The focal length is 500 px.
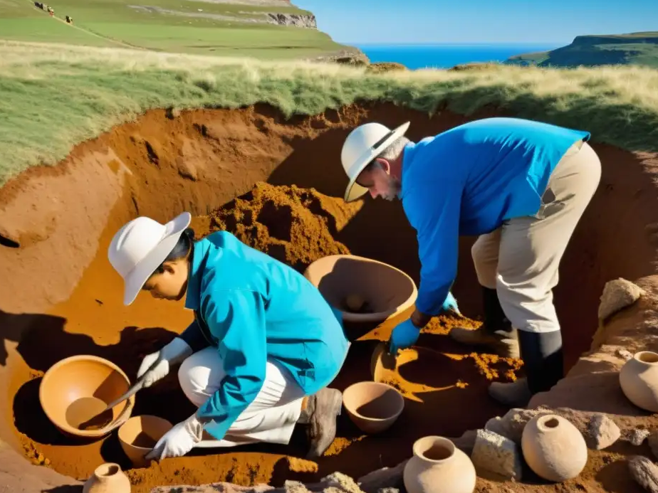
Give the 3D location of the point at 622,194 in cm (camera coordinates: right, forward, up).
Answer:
(254, 435, 45)

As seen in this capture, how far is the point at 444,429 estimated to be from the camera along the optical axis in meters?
3.26

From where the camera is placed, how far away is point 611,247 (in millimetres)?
4188

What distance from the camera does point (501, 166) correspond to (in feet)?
8.66

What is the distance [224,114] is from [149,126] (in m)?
0.94

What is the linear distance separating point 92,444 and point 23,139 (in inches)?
125

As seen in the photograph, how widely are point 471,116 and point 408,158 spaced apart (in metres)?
3.62

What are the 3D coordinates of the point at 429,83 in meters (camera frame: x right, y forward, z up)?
(1.38, 6.83, 2.23)

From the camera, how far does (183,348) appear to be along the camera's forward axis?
3121 mm

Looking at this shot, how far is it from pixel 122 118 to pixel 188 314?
2686mm

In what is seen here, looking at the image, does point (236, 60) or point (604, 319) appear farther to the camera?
point (236, 60)

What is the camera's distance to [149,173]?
5796 mm

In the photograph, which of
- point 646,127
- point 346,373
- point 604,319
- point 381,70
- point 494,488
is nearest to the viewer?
point 494,488

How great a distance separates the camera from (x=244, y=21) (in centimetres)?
4919

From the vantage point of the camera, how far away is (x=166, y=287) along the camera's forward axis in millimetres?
2454

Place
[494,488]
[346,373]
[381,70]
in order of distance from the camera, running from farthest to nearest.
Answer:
1. [381,70]
2. [346,373]
3. [494,488]

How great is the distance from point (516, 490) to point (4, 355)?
126 inches

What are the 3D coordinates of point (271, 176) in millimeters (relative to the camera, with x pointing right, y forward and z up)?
(-724, 6271, 880)

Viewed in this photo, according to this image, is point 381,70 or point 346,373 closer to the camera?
point 346,373

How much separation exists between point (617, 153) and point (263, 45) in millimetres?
33078

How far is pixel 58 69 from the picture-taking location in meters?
7.47

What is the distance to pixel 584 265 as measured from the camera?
14.5 feet

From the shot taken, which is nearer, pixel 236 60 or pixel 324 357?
pixel 324 357
